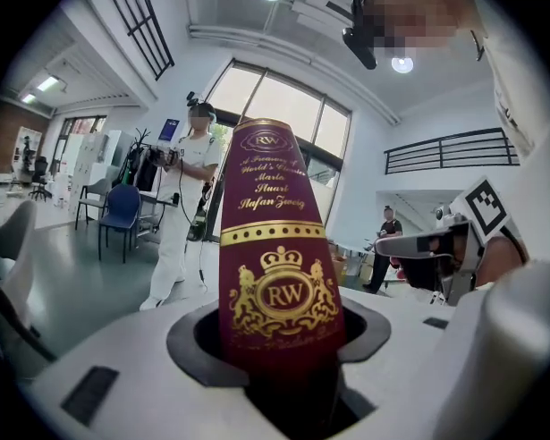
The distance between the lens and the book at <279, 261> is 0.05 m.
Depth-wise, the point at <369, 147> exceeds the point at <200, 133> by 2.11 m.
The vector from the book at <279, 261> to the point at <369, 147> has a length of 4.49 m.
